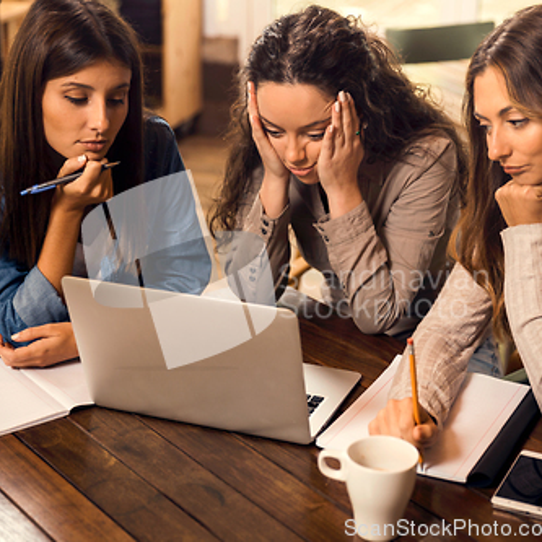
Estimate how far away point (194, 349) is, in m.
0.872
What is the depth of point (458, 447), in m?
0.922
